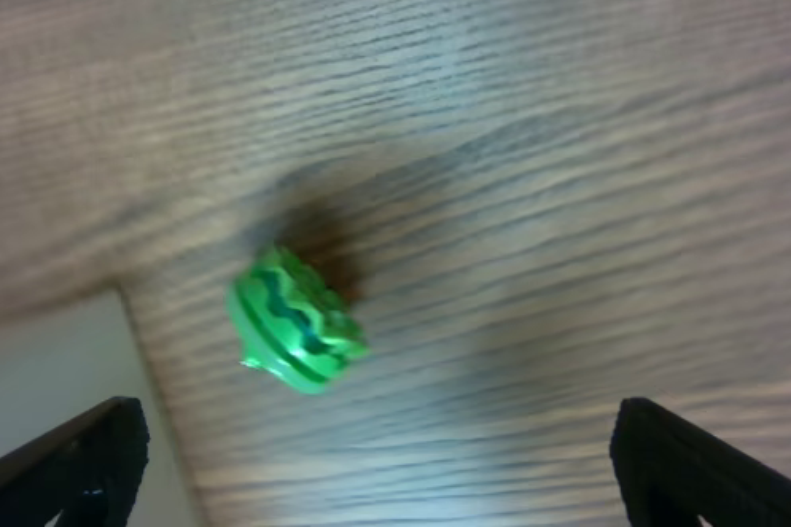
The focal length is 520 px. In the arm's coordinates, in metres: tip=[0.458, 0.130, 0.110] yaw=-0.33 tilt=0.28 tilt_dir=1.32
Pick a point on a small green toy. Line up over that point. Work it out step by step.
Small green toy: pixel (300, 330)
Spot straight below the gripper: (378, 283)
Gap right in the picture ≈ -0.024 m
Gap up in the picture ≈ -0.005 m
Picture right, in the arm's axes = (cos(yaw), sin(yaw)) = (cos(-0.33), sin(-0.33)) = (0.946, -0.324)
Picture up, in the arm's axes = (-sin(yaw), cos(yaw)) = (0.324, 0.946)
Move = gap right × picture right + gap up × picture up = -0.024 × (0.946, -0.324) + (-0.005) × (0.324, 0.946) = (-0.024, 0.003) m
Target = tip + move = (0.458, 0.130) + (-0.024, 0.003) = (0.434, 0.133) m
Length of the move = √((-0.024)² + 0.003²) = 0.024 m
Lined up before the move (within 0.02 m)? 0.024 ≥ 0.02, so no
